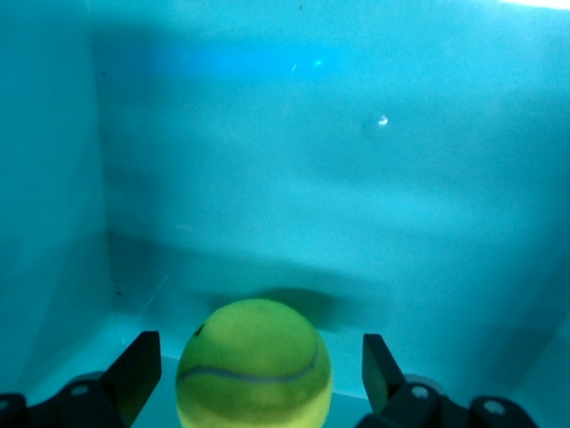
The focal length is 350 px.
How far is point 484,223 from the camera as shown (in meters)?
0.145

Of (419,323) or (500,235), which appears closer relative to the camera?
(500,235)

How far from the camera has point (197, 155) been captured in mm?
145

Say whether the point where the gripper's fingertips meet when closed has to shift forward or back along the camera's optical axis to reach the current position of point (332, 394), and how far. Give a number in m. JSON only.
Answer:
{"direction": "forward", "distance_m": 0.033}

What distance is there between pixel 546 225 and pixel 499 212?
21mm

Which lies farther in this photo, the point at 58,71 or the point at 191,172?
the point at 191,172

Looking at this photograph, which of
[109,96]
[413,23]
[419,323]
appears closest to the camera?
[413,23]

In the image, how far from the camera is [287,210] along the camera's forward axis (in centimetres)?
15.2

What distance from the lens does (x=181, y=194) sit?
15.4 cm

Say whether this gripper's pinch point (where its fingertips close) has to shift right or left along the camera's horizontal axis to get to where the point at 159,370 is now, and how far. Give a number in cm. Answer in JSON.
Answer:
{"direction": "left", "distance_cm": 4.5}

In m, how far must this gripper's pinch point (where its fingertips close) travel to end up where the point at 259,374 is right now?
0.032

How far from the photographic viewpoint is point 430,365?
0.601ft

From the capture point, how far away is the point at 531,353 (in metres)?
0.170

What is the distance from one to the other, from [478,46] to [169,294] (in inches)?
6.81

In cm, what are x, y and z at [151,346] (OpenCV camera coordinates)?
(-5.6, 5.4, 14.1)

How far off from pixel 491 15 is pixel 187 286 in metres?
0.169

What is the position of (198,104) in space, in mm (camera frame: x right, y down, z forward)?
(-35, -43, 135)

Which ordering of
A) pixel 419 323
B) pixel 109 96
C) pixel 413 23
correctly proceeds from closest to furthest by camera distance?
pixel 413 23
pixel 109 96
pixel 419 323

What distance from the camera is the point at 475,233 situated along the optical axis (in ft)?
0.484

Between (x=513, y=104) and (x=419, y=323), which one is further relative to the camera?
(x=419, y=323)

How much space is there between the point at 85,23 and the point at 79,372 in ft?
0.518

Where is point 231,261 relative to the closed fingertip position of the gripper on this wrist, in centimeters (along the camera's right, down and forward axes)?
(-1.6, -3.7, 0.3)

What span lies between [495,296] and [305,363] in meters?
0.095

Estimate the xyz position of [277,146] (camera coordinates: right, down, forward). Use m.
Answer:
(-0.004, -0.028, 0.140)

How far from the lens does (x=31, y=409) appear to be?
0.104m

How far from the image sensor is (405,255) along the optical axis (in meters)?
0.156

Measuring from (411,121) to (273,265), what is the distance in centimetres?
8.8
